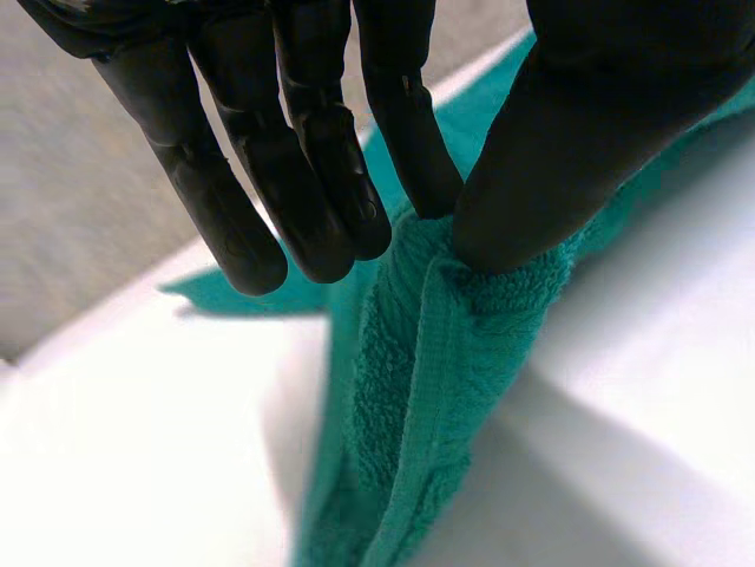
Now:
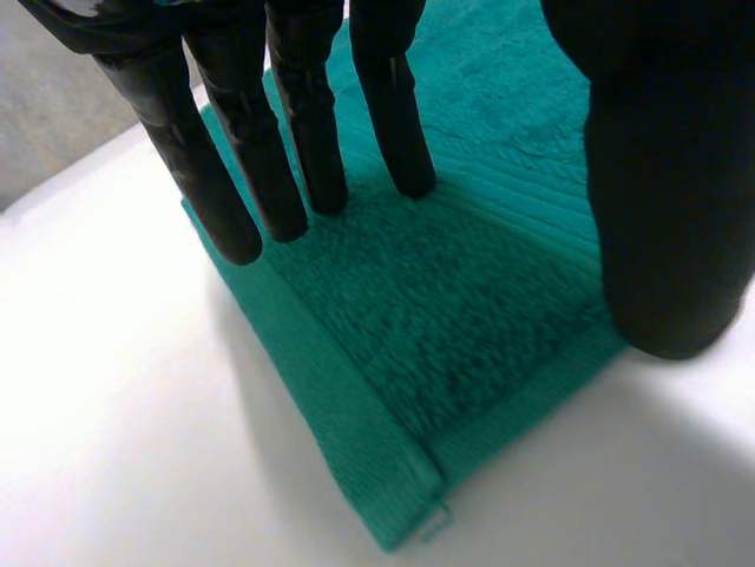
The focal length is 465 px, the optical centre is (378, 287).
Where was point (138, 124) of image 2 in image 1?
[155, 268]
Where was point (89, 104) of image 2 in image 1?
[108, 252]
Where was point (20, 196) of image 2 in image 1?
[33, 345]
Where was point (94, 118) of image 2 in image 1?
[113, 265]
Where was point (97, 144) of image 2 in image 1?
[113, 289]
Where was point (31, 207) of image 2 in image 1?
[41, 364]
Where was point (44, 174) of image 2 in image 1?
[58, 321]
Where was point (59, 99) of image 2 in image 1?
[80, 250]
